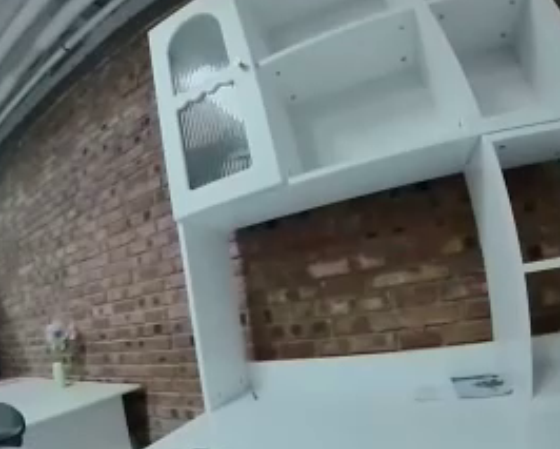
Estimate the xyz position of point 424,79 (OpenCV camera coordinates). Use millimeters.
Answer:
(401, -401, 866)

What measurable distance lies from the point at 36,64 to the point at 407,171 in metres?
2.086

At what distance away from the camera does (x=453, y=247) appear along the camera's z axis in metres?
0.862

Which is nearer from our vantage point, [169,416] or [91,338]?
[169,416]

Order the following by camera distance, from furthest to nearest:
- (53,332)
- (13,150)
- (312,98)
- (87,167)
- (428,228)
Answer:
1. (13,150)
2. (87,167)
3. (53,332)
4. (312,98)
5. (428,228)

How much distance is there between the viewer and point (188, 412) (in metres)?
1.042

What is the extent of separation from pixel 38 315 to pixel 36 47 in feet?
5.277

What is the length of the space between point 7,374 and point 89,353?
3.627ft

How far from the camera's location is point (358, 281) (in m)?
0.931

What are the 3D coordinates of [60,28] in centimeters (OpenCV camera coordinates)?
(-112.8, -116.0, 141.0)

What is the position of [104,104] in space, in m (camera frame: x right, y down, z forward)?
(-0.853, -0.647, 1.445)

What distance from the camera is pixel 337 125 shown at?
95.3 cm

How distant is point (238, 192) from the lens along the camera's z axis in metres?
0.735

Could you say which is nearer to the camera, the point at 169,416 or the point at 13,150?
the point at 169,416

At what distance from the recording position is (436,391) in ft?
2.226

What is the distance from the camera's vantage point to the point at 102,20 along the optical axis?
143.0 centimetres

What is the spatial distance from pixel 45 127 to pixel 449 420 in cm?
231.3

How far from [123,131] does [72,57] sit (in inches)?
30.80

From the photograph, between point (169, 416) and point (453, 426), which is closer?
point (453, 426)

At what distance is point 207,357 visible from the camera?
0.743m

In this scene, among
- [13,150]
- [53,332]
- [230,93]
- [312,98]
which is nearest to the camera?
[230,93]

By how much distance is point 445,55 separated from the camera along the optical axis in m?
0.660

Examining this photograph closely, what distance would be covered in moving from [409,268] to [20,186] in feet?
7.313
